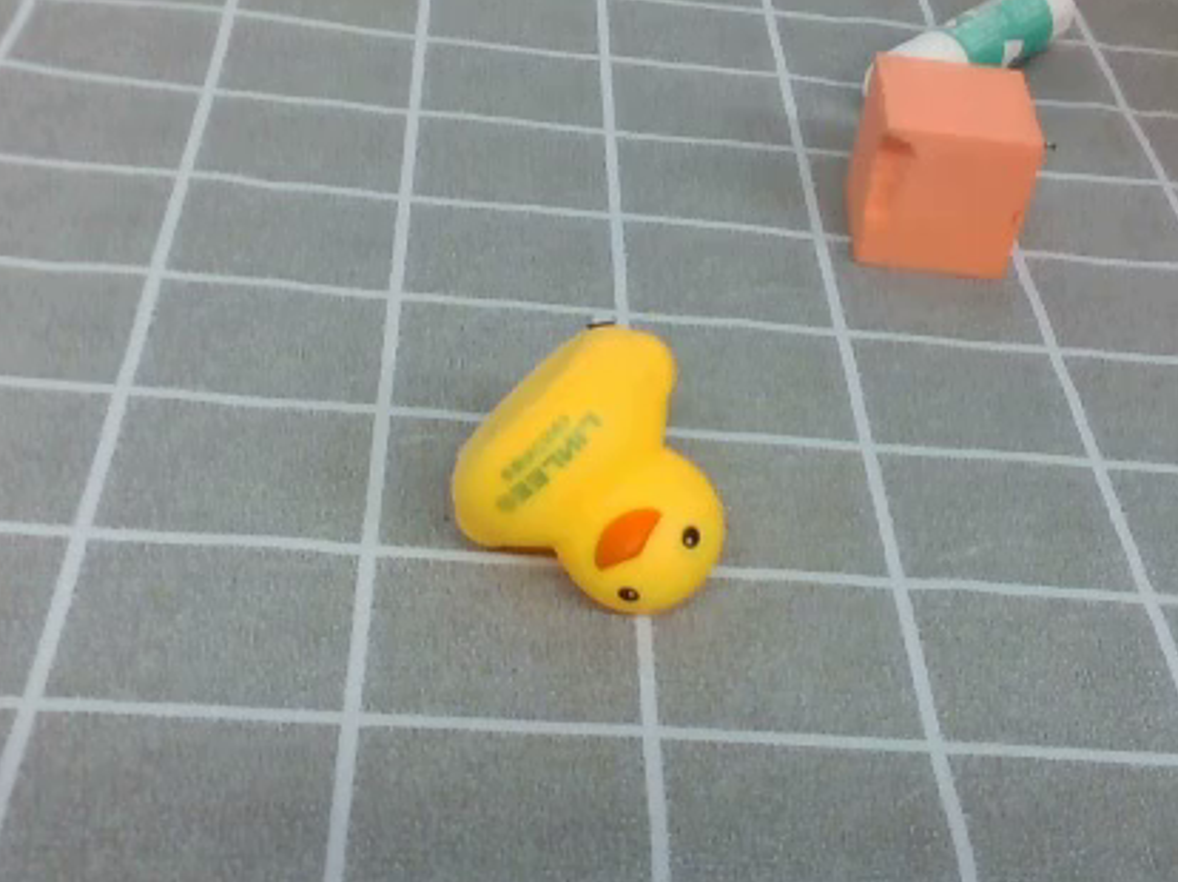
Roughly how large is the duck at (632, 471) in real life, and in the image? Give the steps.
Physical size ≈ 4.4 cm
Edges: (497, 407), (723, 515)
Size in the image = √((723 − 497)² + (515 − 407)²) = 250 px
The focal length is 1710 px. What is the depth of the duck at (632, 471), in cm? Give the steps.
Depth = focal length × physical size / size in the image = 1710 × 4.4 / 250 = 30.1 cm
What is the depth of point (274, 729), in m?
0.276
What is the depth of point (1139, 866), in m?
0.281
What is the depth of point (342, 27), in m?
0.461
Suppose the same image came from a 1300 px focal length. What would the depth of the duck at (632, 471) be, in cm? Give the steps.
Depth = focal length × physical size / size in the image = 1300 × 4.4 / 250 = 22.9 cm
